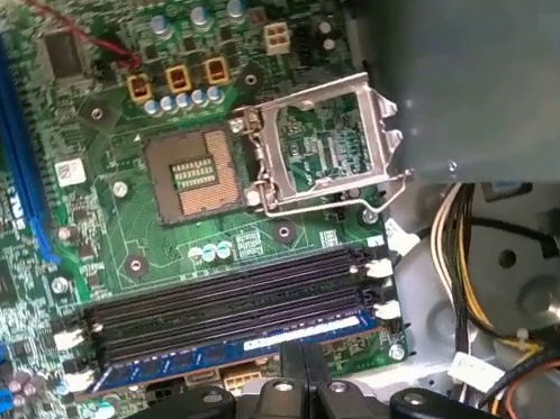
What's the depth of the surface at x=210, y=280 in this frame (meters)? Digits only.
0.213
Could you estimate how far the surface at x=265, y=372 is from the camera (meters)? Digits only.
0.213
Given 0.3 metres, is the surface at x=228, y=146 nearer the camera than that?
Yes
